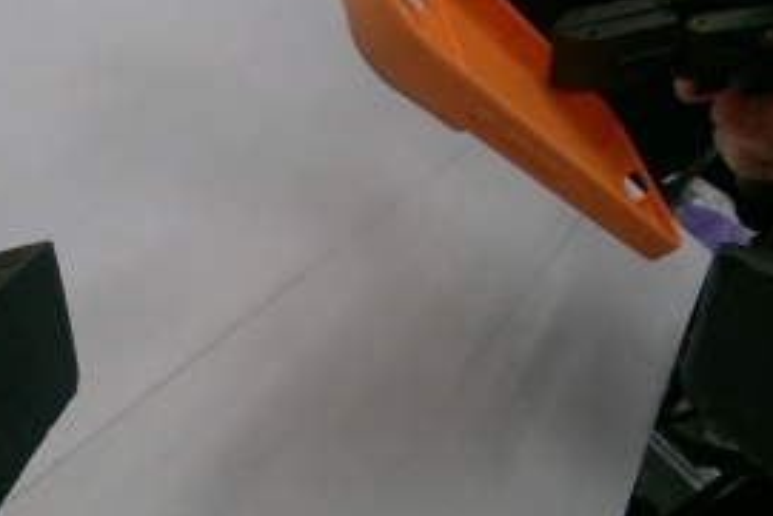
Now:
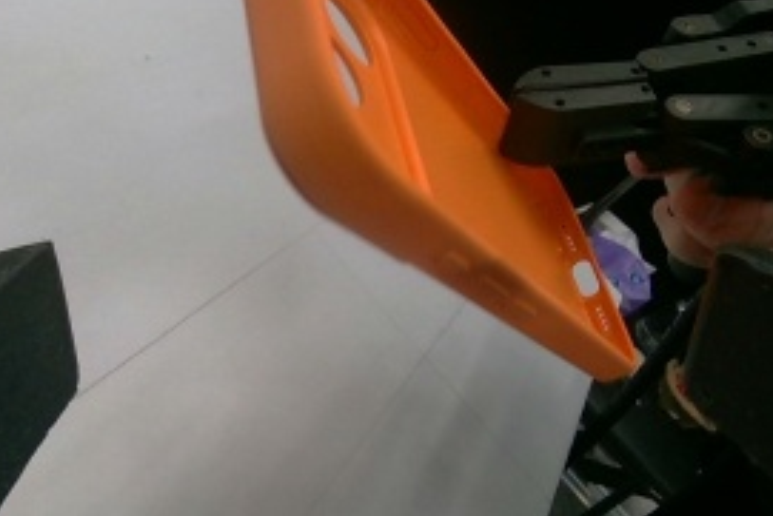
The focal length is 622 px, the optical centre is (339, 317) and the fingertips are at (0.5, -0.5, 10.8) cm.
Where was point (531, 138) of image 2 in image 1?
[573, 67]
